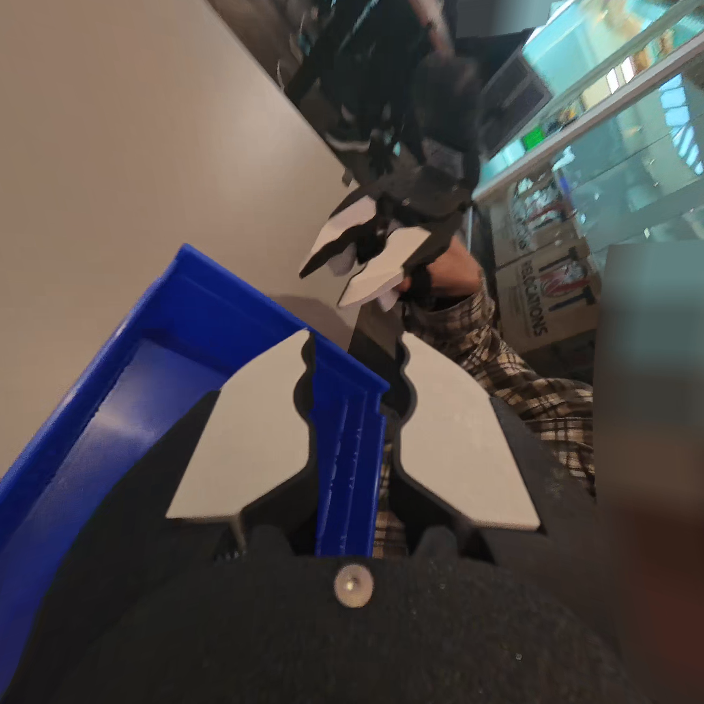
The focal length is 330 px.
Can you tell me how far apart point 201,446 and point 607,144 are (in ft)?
13.602

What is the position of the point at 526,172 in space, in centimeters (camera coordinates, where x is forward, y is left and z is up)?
(357.8, -191.4, 195.2)

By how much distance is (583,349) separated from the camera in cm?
223.7

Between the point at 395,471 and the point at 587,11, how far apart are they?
6981mm

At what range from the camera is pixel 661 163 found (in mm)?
2394

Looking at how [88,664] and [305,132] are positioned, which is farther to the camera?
[305,132]

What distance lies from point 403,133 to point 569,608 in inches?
87.59

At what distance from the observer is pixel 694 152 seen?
2235 millimetres

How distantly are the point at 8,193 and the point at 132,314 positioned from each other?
182 millimetres

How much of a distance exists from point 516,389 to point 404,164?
2.906 meters

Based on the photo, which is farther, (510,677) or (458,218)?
(458,218)

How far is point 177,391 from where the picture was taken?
0.286 metres

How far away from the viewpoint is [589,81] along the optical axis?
144.35 inches

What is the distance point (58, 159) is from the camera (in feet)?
0.935

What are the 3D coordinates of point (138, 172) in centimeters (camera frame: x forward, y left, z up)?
(33.1, 21.0, 17.6)

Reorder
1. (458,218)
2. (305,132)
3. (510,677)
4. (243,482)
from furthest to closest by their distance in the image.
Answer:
(305,132)
(458,218)
(243,482)
(510,677)

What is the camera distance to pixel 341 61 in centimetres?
188.3

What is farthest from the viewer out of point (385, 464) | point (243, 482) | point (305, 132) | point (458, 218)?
point (305, 132)

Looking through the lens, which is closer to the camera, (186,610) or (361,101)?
(186,610)

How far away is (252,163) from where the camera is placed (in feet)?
1.478

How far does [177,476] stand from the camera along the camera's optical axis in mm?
69

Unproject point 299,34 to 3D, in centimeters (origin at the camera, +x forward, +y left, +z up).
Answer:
(227.5, 35.2, 214.3)

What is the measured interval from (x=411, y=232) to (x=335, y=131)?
215.7cm
